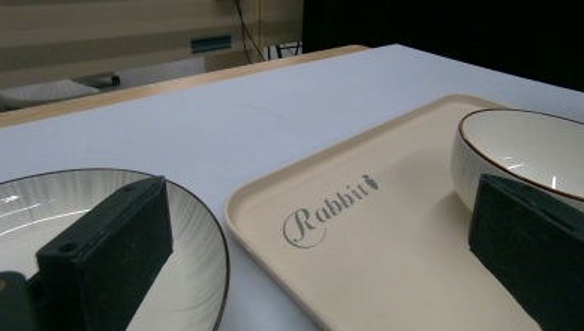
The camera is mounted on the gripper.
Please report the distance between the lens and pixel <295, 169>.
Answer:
roughly 11 inches
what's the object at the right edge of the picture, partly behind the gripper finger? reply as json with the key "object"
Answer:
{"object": "bowl"}
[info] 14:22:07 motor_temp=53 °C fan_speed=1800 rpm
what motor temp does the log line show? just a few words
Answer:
53 °c
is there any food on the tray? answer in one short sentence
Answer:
no, there's no food on the tray.
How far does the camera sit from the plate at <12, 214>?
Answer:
roughly 7 inches
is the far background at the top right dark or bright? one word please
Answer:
dark
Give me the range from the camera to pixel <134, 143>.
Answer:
roughly 12 inches
